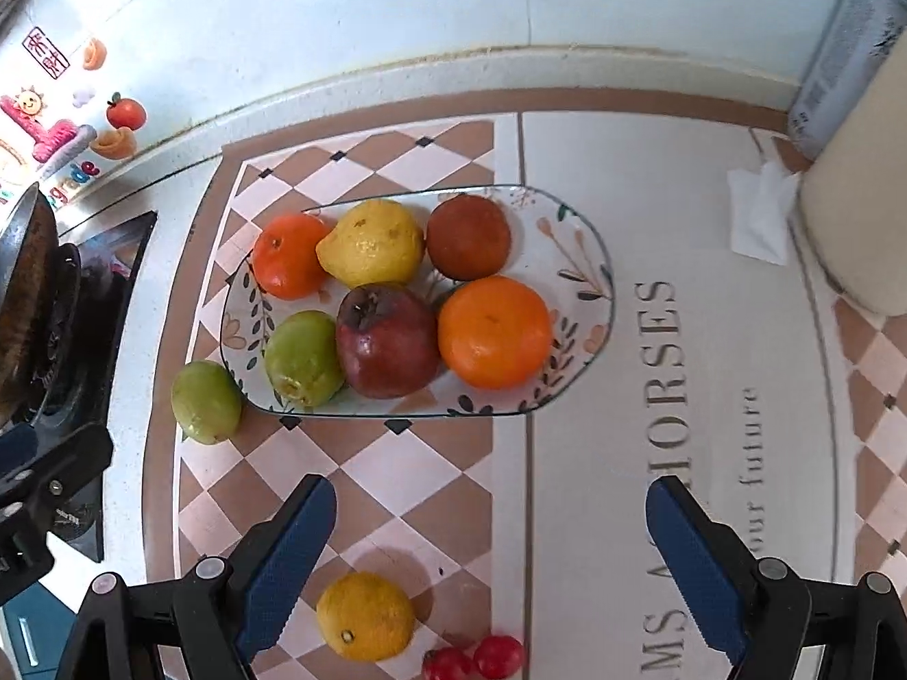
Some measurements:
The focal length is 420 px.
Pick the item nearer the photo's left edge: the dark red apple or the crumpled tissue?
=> the dark red apple
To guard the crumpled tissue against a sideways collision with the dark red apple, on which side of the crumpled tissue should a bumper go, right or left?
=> left
